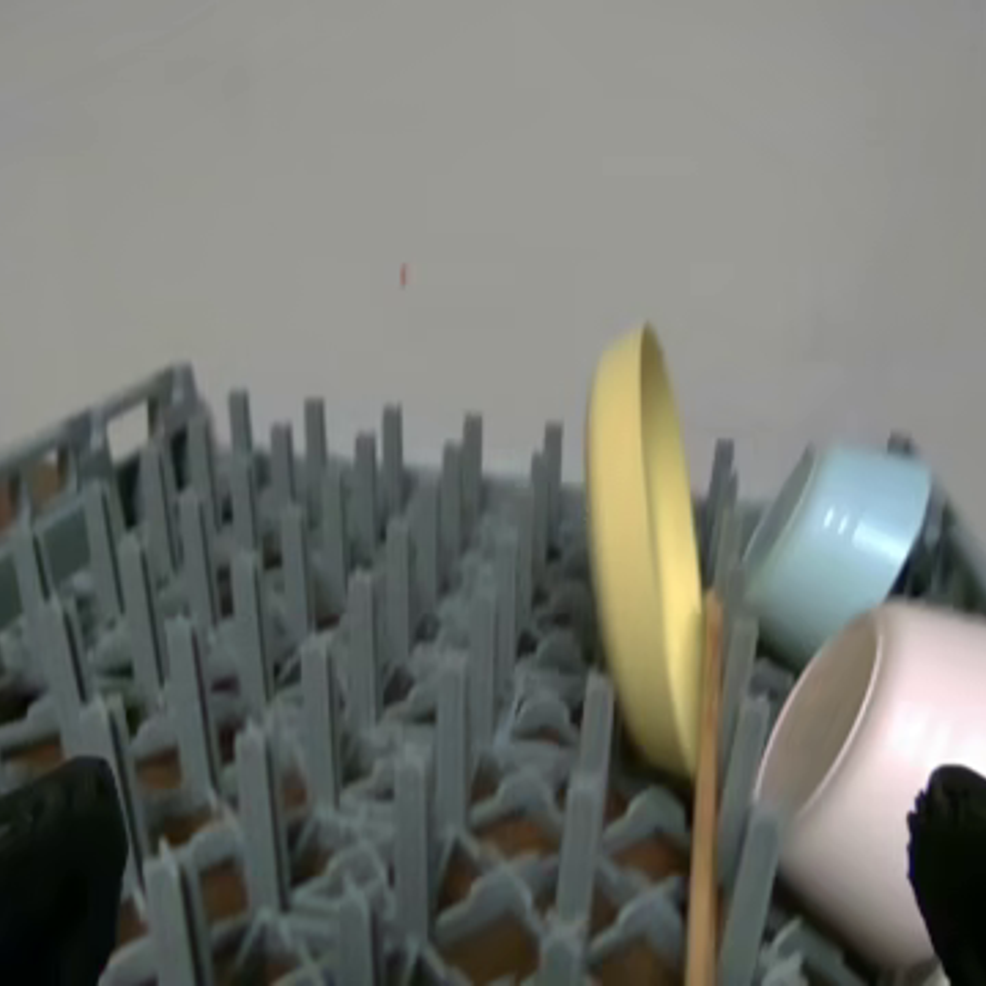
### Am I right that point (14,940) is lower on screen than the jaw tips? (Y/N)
Y

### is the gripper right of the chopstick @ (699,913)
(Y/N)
N

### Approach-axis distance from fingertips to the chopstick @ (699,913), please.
12.4 centimeters

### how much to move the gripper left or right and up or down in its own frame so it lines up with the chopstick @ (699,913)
5.7 centimeters right and 17.1 centimeters down

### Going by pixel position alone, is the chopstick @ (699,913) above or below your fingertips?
below

